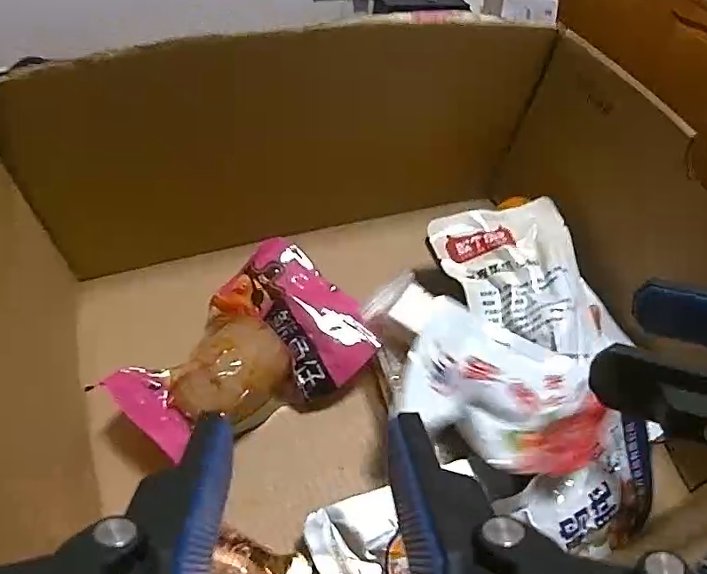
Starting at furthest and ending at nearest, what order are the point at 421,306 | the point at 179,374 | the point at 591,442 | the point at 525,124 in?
the point at 525,124 > the point at 421,306 > the point at 179,374 > the point at 591,442

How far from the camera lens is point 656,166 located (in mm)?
234

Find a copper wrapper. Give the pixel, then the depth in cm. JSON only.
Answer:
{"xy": [256, 573], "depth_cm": 17.6}

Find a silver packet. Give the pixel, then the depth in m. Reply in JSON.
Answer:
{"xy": [371, 569], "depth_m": 0.191}

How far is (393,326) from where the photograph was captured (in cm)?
24.0

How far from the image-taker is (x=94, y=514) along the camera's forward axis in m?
0.190

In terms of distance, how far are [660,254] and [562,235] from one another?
0.057m

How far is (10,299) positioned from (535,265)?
9.59 inches

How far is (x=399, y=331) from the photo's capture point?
24.1cm

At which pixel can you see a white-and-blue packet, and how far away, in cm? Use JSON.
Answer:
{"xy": [584, 515], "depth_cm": 18.5}

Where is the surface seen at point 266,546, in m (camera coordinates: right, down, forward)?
(-0.034, 0.104, 0.200)

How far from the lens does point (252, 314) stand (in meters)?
0.243

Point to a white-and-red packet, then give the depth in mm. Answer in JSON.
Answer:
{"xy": [496, 391], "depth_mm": 209}

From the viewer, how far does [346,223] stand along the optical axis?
0.321 metres

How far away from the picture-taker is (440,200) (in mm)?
337

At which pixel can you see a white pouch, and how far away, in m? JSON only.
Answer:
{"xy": [522, 267], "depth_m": 0.271}

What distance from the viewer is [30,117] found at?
0.196m

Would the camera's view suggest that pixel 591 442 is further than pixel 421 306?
No

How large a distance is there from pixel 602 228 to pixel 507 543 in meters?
0.238

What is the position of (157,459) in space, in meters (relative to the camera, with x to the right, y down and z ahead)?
(-0.084, 0.075, 0.217)

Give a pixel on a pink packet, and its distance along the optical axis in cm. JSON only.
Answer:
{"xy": [289, 334], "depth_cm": 24.1}

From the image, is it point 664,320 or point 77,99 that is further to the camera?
point 77,99

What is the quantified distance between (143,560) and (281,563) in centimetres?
12.8
